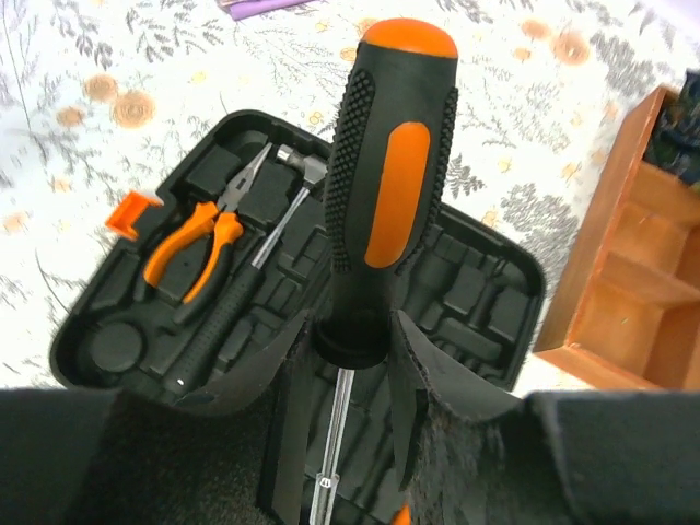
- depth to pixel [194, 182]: 334 mm
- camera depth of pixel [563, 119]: 409 mm
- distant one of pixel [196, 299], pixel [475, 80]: Pixel [475, 80]
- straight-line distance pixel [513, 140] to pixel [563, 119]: 59 mm
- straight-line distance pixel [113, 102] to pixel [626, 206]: 470 mm
